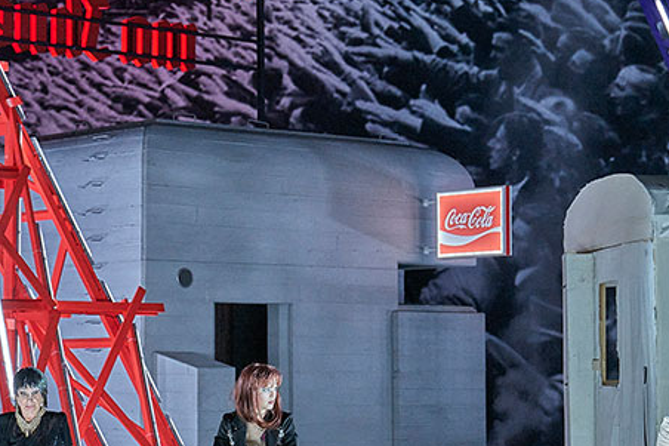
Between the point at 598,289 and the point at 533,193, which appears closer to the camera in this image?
the point at 598,289

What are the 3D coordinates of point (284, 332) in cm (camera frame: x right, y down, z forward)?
(-58, 129, 2014)

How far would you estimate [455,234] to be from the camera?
20797 millimetres

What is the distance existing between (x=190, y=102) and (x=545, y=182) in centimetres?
754

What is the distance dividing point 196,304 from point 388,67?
15200mm

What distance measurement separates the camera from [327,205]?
67.2 feet

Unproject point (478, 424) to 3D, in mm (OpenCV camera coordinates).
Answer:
(1836, 2563, 21657)

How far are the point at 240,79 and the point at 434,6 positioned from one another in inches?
163

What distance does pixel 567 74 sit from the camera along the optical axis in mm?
32450

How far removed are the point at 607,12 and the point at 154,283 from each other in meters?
16.4

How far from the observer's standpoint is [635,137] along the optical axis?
105 ft

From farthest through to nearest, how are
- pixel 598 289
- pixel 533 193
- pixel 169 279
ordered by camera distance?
pixel 533 193, pixel 169 279, pixel 598 289

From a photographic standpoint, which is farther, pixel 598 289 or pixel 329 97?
pixel 329 97

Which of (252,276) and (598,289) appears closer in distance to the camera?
(598,289)

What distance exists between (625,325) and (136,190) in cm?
728

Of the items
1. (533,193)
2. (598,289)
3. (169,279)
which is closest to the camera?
(598,289)

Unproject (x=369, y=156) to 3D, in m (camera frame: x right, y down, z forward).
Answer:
(0.43, -0.82, 21.03)

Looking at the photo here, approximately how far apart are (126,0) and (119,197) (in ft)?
52.1

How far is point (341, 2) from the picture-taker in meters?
34.1

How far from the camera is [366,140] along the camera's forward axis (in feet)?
69.6

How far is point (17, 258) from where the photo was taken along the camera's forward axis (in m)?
14.6

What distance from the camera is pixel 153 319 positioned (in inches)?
739

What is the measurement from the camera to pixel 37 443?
978 cm
